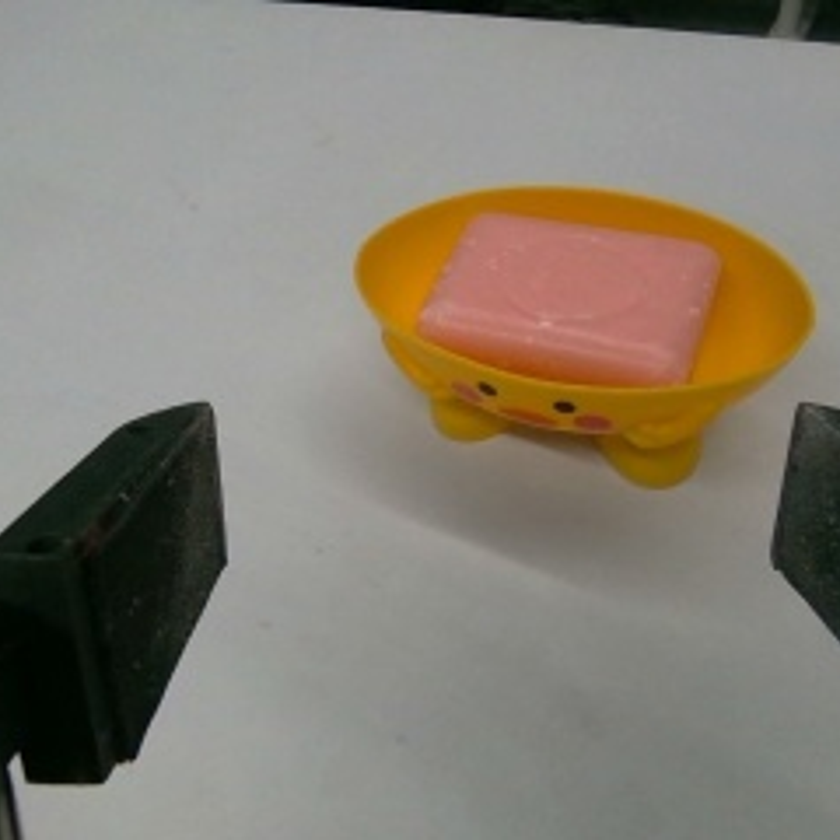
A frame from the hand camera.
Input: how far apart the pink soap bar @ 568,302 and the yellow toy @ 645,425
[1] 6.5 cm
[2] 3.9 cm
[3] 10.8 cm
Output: [2] 3.9 cm
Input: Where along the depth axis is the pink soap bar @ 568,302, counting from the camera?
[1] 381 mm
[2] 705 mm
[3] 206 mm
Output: [3] 206 mm
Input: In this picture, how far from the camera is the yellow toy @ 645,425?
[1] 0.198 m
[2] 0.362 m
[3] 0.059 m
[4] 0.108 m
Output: [1] 0.198 m
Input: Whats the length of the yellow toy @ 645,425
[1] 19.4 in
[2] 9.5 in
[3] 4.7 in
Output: [3] 4.7 in
